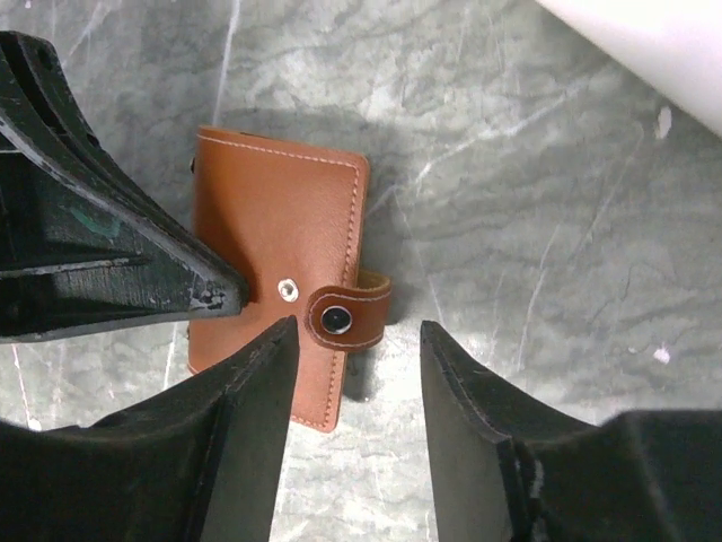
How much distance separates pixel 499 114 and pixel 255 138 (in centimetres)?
8.3

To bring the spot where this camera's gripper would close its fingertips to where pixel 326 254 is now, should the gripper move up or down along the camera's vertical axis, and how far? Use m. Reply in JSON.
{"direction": "up", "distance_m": 0.024}

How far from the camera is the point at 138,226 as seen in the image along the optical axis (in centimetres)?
16.8

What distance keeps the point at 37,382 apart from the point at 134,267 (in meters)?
0.183

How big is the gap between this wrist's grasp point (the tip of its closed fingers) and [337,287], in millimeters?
22

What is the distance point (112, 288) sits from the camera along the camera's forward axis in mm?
176

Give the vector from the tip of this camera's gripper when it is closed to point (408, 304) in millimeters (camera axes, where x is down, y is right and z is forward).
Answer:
(-6, 19, 30)

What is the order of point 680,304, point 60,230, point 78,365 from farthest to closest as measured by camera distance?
1. point 78,365
2. point 60,230
3. point 680,304

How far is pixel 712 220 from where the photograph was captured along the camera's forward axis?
5.22 inches

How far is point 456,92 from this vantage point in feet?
0.515

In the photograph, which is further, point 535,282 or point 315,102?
point 315,102

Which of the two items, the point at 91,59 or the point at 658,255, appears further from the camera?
the point at 91,59

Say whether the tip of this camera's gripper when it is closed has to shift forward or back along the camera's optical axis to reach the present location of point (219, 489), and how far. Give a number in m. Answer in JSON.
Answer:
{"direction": "back", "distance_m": 0.073}

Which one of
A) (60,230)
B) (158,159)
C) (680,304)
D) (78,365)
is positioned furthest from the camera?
(78,365)

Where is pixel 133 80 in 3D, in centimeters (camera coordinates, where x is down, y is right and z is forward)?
(-8.4, -10.1, 21.8)

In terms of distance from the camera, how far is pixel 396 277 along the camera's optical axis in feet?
0.588

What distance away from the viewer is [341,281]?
0.170 m

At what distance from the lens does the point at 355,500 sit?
20.8 cm

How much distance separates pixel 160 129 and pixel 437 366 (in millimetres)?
174

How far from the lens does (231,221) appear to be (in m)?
0.186

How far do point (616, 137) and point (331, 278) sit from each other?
99 mm

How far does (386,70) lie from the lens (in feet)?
0.545

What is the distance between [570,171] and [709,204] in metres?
0.038

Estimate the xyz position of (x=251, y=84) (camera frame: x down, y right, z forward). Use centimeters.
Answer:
(-7.3, -4.3, 19.1)

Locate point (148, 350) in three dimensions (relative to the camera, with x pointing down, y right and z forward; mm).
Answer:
(40, -107, 248)

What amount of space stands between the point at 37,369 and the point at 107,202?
192 millimetres

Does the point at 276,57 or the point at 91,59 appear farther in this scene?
the point at 91,59
